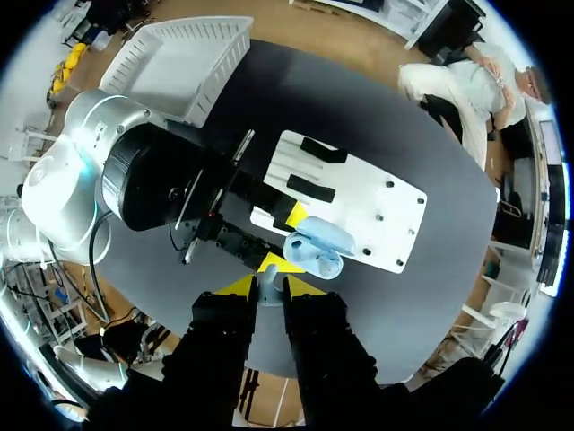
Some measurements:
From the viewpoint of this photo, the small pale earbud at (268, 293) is 97 mm away.
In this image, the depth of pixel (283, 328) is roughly 310 mm.
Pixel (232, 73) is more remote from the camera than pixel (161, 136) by 203 mm.
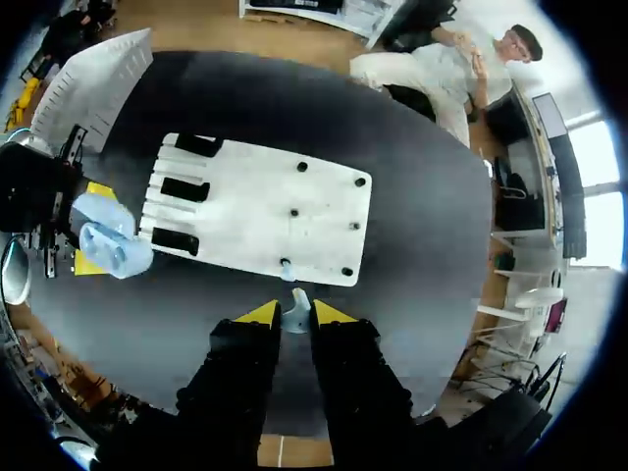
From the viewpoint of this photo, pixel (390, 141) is 295 mm away.
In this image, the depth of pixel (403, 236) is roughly 290 mm.
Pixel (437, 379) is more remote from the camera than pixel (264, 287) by 58 mm.
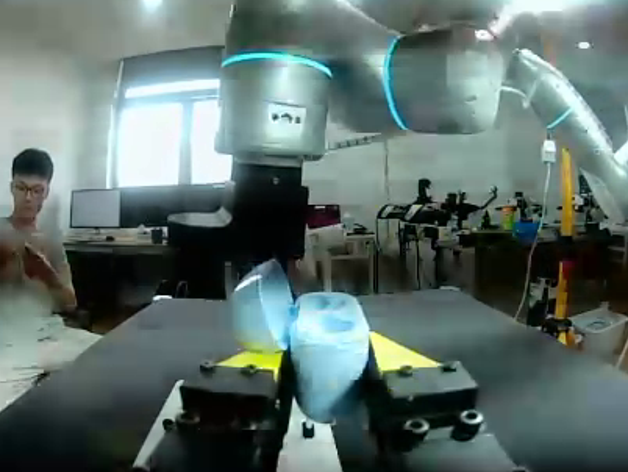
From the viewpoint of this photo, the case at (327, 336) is 96 mm away.
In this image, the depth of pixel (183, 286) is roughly 1672 mm.
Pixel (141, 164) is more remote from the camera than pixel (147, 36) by 529 mm.
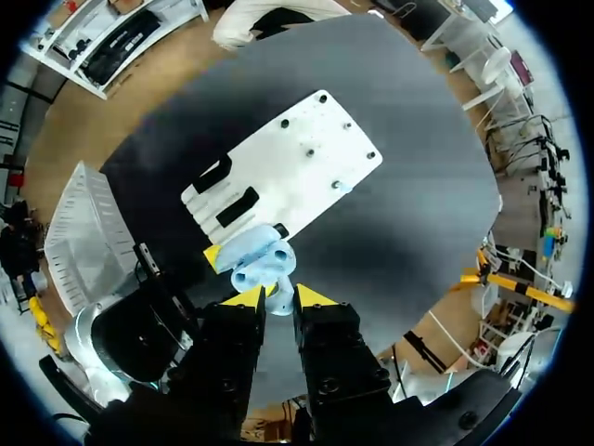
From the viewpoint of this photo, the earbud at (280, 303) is 103 mm away.
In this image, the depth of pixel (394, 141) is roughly 295 mm.
